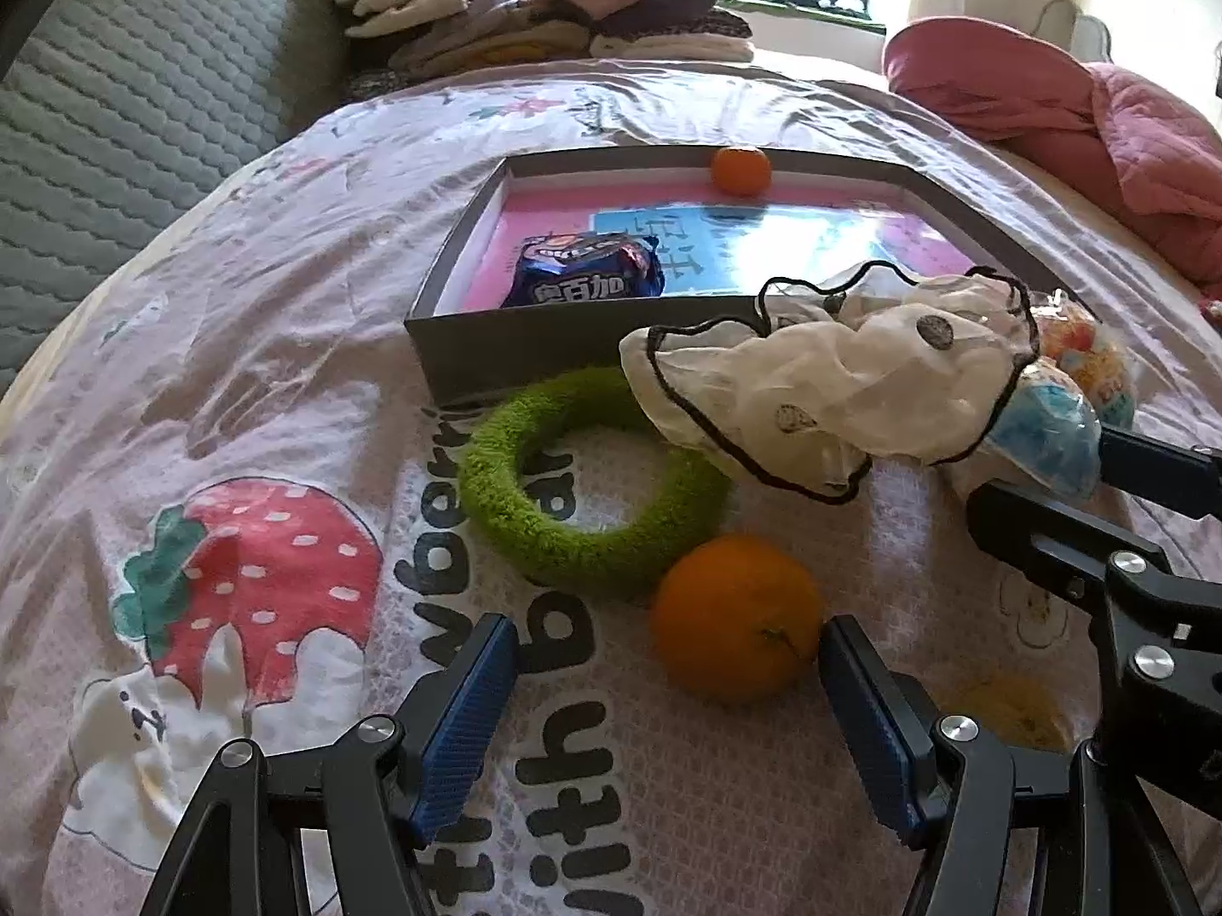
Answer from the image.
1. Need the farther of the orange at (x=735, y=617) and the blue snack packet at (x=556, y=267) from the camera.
The blue snack packet.
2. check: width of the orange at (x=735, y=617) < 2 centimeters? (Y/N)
N.
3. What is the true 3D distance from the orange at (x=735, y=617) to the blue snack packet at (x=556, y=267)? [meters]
0.141 meters.
